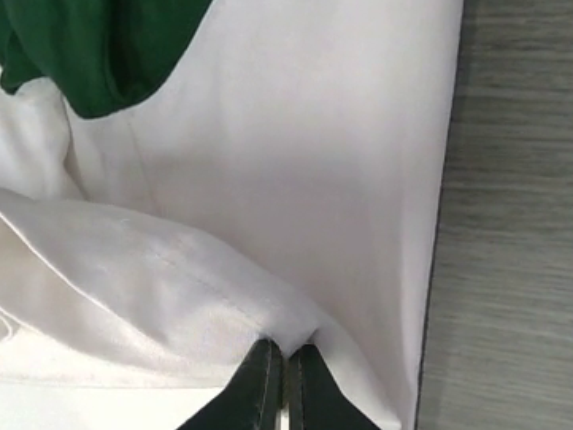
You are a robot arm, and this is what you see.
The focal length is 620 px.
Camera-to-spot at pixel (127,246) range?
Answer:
16.3 cm
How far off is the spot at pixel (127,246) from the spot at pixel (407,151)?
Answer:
8.1 cm
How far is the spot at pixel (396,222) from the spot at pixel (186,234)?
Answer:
6.2 cm
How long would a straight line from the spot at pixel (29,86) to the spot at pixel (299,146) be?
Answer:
10.4 cm
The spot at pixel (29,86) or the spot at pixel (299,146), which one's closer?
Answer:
The spot at pixel (299,146)
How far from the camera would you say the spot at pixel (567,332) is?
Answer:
17.5 cm
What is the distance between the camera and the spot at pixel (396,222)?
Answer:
18.7 cm
